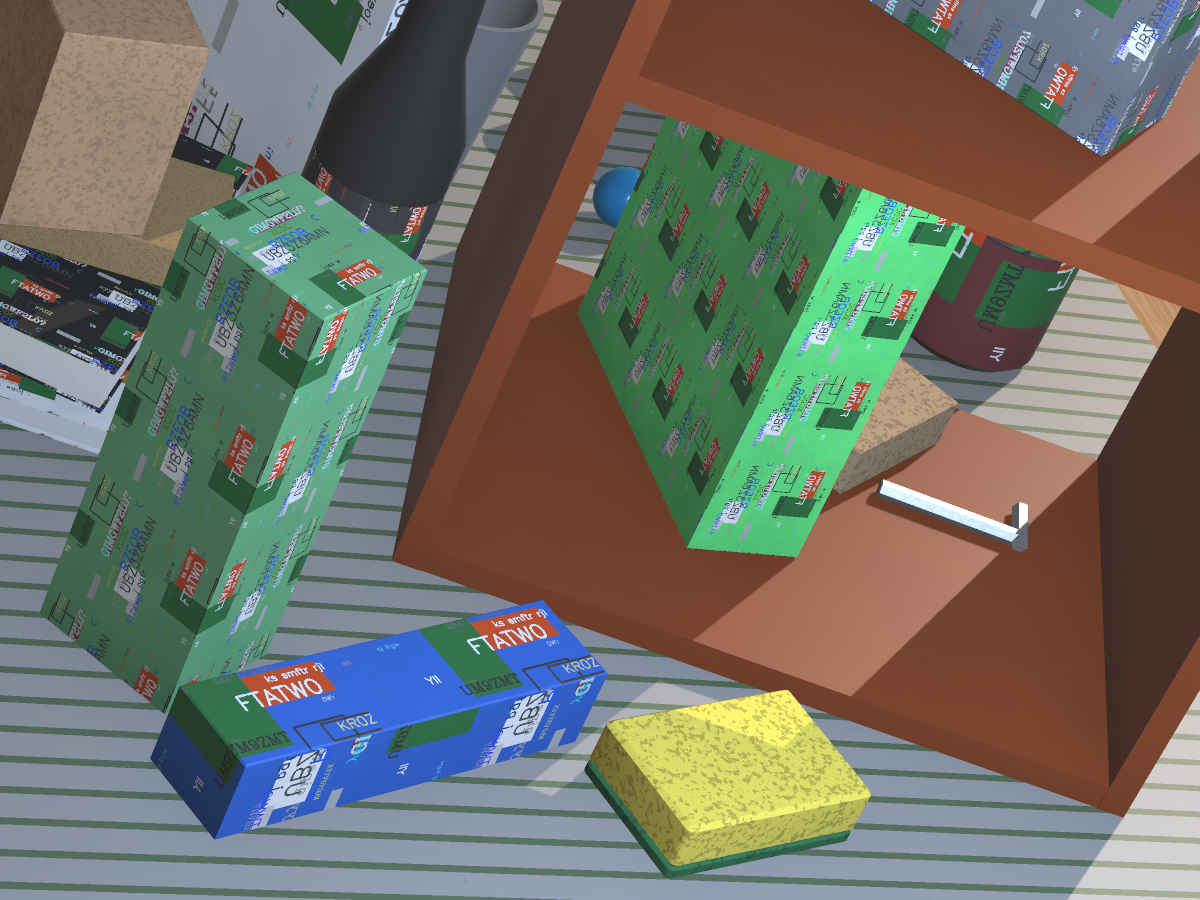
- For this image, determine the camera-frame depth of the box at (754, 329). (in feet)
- 5.7 feet.
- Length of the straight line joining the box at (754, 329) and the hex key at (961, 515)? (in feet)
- 0.6 feet.
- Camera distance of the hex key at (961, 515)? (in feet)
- 6.1 feet.
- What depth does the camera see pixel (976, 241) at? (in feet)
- 6.4 feet.
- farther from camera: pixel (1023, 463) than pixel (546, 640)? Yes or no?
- Yes.
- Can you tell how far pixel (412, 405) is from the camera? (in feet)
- 5.9 feet.
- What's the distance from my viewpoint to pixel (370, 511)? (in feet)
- 5.7 feet.
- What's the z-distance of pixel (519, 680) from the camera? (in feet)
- 5.3 feet.
